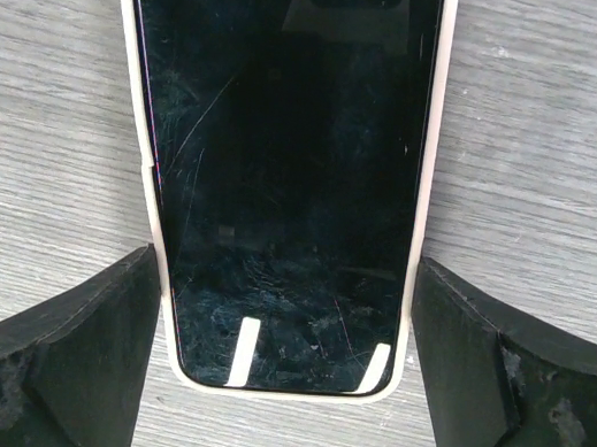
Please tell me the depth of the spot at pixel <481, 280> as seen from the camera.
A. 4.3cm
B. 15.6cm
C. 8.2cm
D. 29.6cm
B
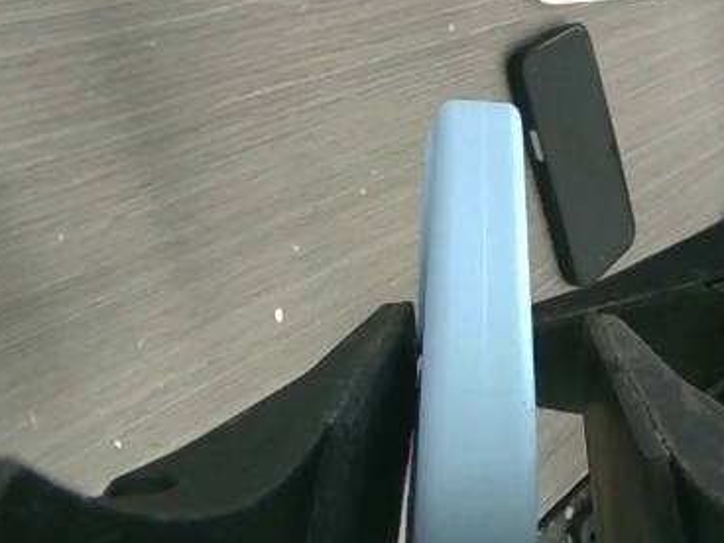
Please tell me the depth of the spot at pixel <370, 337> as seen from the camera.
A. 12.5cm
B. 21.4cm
A
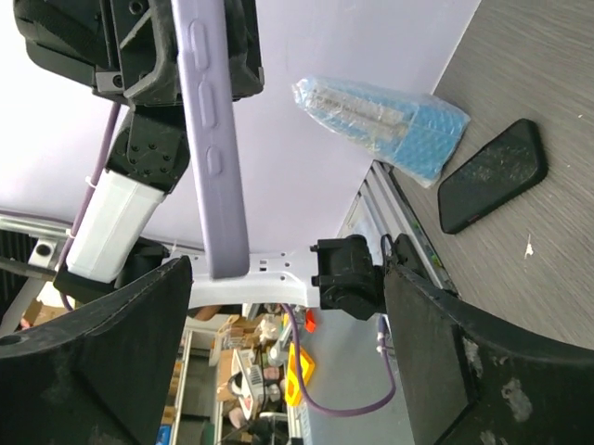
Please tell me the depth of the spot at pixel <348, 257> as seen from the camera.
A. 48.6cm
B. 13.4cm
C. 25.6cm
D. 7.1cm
A
